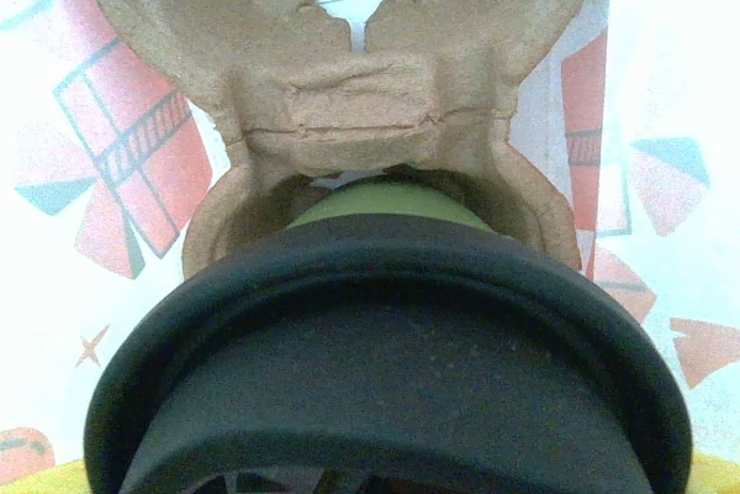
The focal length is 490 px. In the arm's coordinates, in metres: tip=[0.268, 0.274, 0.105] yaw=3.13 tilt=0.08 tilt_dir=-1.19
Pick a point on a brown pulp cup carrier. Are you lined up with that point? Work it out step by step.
Brown pulp cup carrier: pixel (359, 103)
Spot straight below the gripper: (391, 288)
Error right in the image ≈ -0.006 m
Error up in the image ≈ 0.065 m
Image right, in the arm's axes = (cos(yaw), sin(yaw)) = (cos(3.13), sin(3.13)) = (-1.000, 0.012)
Image up, in the arm's axes = (-sin(yaw), cos(yaw)) = (-0.012, -1.000)
Move = error right · image right + error up · image up = -0.006 · (-1.000, 0.012) + 0.065 · (-0.012, -1.000) = (0.005, -0.065) m
Goal = tip + move = (0.268, 0.274) + (0.005, -0.065) = (0.273, 0.209) m
Length of the move = √(0.005² + (-0.065)²) = 0.065 m
Lined up (within 0.02 m)? 0.065 ≥ 0.02, so no
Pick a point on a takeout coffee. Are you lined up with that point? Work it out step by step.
Takeout coffee: pixel (389, 201)
Spot straight below the gripper: (391, 288)
Error right in the image ≈ 0.000 m
Error up in the image ≈ 0.044 m
Image right, in the arm's axes = (cos(yaw), sin(yaw)) = (cos(3.13), sin(3.13)) = (-1.000, 0.012)
Image up, in the arm's axes = (-sin(yaw), cos(yaw)) = (-0.012, -1.000)
Move = error right · image right + error up · image up = 0.000 · (-1.000, 0.012) + 0.044 · (-0.012, -1.000) = (-0.001, -0.044) m
Goal = tip + move = (0.268, 0.274) + (-0.001, -0.044) = (0.267, 0.230) m
Length of the move = √((-0.001)² + (-0.044)²) = 0.044 m
Lined up (within 0.02 m)? 0.044 ≥ 0.02, so no
